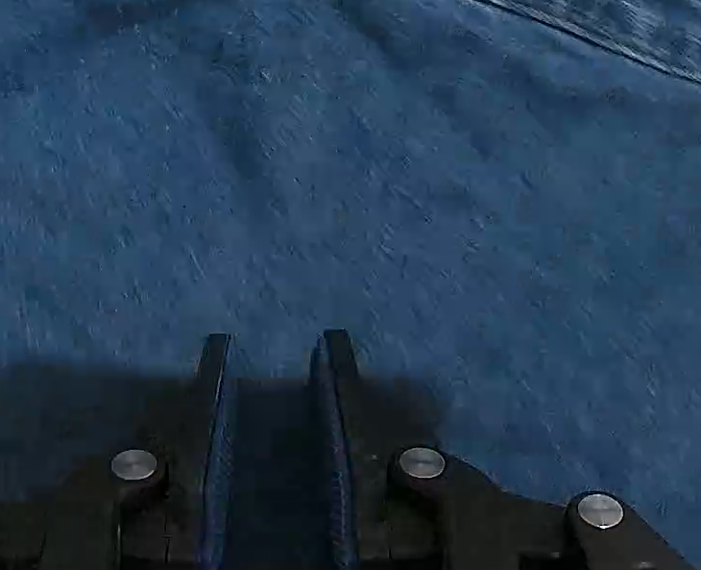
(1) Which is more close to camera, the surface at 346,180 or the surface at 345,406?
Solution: surface at 345,406
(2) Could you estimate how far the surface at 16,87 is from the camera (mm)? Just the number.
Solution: 130
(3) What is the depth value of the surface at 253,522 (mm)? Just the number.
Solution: 111
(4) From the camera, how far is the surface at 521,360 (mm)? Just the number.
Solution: 123
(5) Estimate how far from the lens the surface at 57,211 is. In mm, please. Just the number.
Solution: 124
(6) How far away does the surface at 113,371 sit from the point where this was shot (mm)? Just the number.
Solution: 119
